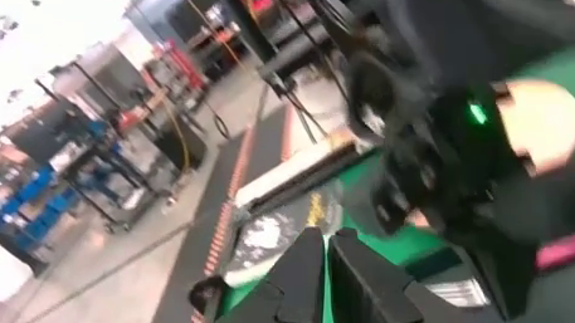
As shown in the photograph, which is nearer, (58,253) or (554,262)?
(554,262)

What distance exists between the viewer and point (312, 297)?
0.066 metres

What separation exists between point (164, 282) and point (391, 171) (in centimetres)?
309.5

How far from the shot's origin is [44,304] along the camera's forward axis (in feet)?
14.759

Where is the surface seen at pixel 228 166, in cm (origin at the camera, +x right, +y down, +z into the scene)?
(-59.4, 5.3, 410.7)

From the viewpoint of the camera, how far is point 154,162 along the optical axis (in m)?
5.154

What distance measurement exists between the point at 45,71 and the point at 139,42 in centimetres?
112.4

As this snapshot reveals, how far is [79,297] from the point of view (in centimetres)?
401.7

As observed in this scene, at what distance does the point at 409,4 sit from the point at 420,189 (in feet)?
0.335

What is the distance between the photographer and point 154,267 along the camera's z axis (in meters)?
3.391

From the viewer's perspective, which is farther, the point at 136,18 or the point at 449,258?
the point at 136,18

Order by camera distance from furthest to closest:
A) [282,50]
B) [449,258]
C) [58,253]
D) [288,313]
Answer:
[58,253] → [282,50] → [449,258] → [288,313]

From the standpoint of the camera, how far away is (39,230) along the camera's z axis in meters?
5.315

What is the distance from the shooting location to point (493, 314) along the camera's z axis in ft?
1.153

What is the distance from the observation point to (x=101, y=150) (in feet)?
15.632

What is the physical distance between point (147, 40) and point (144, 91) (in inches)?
25.11

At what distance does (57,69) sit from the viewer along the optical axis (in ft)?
15.732

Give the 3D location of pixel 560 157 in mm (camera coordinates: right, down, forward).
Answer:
(283, -4, 419)

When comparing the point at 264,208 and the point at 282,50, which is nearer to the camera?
the point at 264,208

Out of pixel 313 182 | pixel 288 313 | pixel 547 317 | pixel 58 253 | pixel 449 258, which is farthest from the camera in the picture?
pixel 58 253

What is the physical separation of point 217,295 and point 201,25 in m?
5.309

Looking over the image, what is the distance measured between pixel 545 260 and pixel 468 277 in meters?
0.071

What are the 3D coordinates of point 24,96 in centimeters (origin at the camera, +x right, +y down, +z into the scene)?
(-306.4, -76.1, 473.4)
